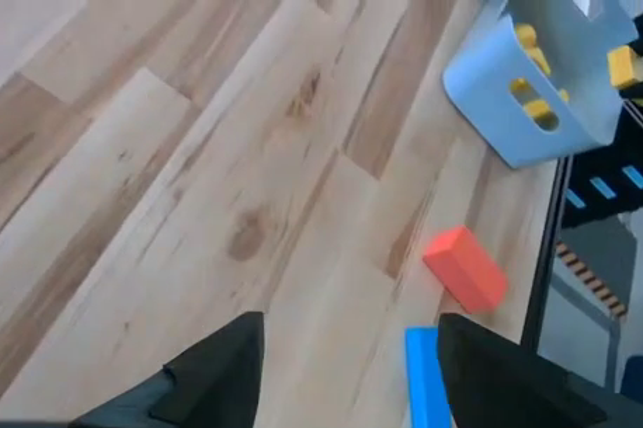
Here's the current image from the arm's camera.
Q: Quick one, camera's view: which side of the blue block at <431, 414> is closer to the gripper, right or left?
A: Left.
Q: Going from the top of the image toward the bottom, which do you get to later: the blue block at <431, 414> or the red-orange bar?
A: The blue block.
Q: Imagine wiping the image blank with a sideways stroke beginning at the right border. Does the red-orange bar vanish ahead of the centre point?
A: Yes.
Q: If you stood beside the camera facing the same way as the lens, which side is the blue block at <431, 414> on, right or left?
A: Right.
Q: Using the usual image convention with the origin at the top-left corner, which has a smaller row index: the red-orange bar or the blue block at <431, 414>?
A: The red-orange bar.
